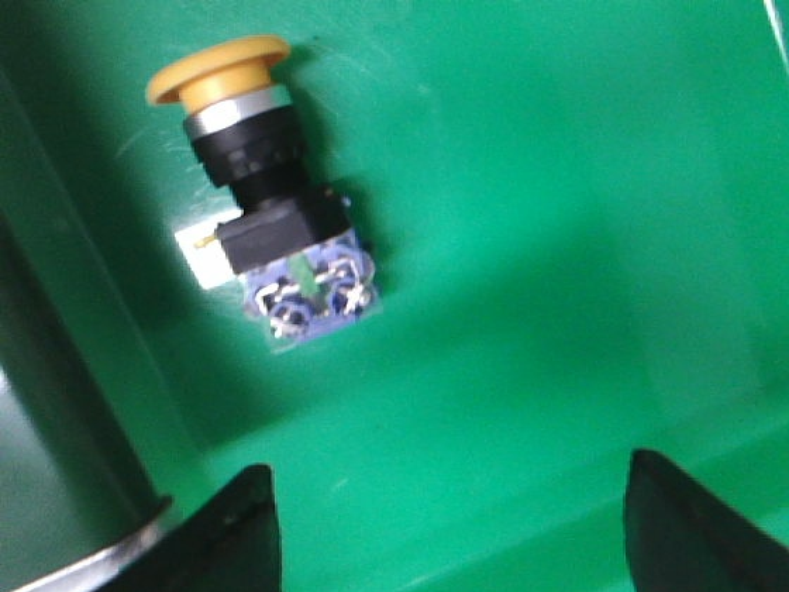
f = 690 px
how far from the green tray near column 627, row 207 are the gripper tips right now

about 140 mm

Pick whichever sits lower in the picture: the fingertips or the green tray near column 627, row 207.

the fingertips

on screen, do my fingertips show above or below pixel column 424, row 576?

above

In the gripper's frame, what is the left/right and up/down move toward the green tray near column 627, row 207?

right: 55 mm / up: 26 mm

